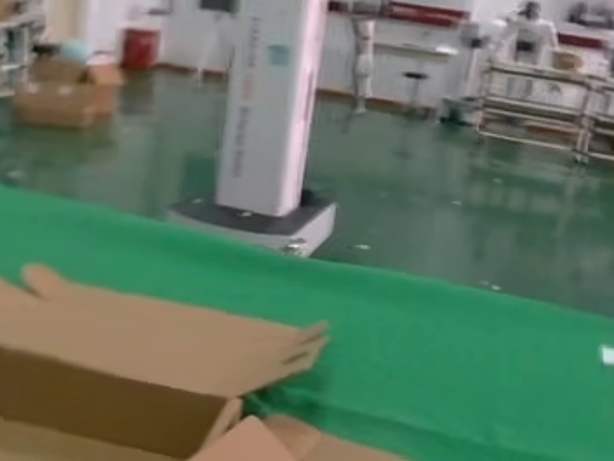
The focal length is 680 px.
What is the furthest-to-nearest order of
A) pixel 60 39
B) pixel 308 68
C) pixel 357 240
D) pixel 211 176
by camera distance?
pixel 60 39
pixel 211 176
pixel 357 240
pixel 308 68

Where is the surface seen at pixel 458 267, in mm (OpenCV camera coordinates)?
(695, 166, 3108)

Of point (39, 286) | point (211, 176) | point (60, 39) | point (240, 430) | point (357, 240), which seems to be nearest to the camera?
point (240, 430)

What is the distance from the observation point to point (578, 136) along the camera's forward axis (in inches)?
221.19

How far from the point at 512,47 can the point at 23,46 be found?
3.963 m

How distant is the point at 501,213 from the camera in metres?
3.987

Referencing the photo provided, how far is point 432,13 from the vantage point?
250.70 inches

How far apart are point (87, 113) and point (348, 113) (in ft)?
7.534

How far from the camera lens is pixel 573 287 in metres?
2.987

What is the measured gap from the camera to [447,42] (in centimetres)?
634.8

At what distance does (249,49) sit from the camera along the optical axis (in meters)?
2.511

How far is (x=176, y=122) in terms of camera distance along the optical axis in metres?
5.361

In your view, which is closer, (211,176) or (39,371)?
(39,371)

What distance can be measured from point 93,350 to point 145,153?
13.423ft

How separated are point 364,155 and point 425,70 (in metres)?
1.892

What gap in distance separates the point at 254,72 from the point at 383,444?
85.83 inches

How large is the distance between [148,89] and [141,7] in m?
1.144

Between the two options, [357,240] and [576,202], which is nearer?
[357,240]

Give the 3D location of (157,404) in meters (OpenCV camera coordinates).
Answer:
(-0.099, 0.115, 0.461)

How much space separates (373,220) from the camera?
11.839 ft

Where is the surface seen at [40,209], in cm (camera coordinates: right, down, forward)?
(-34.3, -2.8, 89.6)

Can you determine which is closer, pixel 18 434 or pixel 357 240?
pixel 18 434

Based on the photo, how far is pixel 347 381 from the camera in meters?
0.573
